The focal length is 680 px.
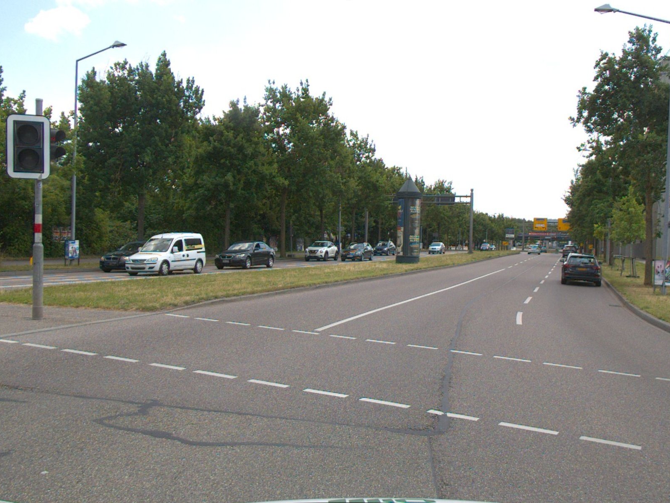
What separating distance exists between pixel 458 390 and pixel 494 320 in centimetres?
742

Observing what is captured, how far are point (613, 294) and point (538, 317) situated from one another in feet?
35.8

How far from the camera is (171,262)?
28.2 meters

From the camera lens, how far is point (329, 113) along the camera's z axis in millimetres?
54885

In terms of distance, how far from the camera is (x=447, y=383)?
7.66 m

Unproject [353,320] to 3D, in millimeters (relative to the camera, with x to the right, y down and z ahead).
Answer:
(356, 1272, 13128)

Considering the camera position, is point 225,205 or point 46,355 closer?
point 46,355

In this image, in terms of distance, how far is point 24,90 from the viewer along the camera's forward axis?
1075 inches

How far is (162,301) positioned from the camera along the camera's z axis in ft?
44.8

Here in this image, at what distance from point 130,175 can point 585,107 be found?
74.8ft

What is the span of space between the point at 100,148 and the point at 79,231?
20.0 feet

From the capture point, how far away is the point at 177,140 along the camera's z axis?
123ft

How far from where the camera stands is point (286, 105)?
52943 mm

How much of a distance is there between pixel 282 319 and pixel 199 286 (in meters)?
5.46

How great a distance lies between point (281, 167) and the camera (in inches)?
2112

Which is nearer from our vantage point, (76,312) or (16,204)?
(76,312)

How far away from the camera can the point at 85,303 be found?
44.4ft

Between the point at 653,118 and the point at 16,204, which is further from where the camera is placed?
the point at 16,204

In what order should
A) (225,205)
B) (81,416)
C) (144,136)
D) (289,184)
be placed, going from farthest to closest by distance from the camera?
(289,184)
(225,205)
(144,136)
(81,416)

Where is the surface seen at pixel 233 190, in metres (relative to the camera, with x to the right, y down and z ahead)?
(-7.02, -4.01, 46.62)

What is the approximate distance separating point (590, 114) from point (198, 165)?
86.8ft

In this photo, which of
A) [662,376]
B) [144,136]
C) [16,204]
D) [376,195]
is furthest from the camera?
[376,195]

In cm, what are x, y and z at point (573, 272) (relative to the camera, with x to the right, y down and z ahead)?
(1084, 91, 3060)
